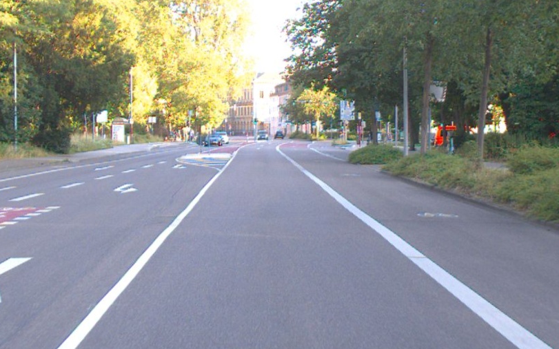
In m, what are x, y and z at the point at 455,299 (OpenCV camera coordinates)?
(1.58, 1.07, 10.04)

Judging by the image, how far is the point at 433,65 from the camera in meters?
41.4

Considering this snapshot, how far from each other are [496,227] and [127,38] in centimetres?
5788

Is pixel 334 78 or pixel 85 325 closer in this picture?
pixel 85 325

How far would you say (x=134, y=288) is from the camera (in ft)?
34.6

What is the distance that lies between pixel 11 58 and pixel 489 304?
59841mm

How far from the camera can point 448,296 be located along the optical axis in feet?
34.2

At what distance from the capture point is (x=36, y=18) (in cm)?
6598

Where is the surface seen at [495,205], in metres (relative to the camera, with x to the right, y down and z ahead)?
(4.58, 0.62, 23.61)

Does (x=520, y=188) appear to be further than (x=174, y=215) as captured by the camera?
Yes

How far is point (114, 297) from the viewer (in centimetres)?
1000

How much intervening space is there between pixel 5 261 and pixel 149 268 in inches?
78.5

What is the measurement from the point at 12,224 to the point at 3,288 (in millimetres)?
7988

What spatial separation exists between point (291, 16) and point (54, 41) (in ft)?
58.8

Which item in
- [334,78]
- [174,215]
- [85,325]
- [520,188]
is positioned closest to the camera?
[85,325]

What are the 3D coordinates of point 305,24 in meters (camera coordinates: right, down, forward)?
(1.46, -8.01, 61.99)

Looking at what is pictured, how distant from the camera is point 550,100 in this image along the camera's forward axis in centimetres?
5491

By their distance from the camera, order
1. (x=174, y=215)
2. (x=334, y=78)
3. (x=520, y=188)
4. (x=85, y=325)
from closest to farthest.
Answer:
(x=85, y=325), (x=174, y=215), (x=520, y=188), (x=334, y=78)

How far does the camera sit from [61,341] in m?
8.04

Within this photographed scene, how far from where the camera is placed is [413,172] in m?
37.7

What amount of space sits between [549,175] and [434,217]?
4347mm

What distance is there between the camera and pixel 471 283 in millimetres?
11187
